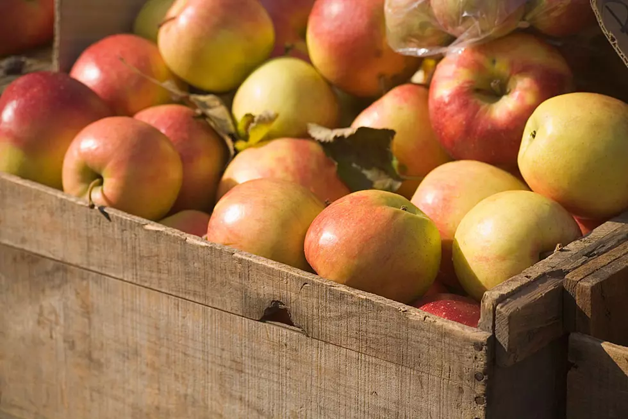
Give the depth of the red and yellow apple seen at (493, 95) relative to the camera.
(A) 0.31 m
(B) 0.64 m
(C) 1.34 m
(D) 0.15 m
B

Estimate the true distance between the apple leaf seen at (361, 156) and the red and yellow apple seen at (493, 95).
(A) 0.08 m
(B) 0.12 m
A

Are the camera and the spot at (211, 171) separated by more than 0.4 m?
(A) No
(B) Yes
B

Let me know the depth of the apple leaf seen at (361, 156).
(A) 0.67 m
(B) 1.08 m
A

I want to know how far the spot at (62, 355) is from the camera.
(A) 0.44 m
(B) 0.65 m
B

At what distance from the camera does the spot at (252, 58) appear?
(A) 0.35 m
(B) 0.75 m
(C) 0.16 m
B

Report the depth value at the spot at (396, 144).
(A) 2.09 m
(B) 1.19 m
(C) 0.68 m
C

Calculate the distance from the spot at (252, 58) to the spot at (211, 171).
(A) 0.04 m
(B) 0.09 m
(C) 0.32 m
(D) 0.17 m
B

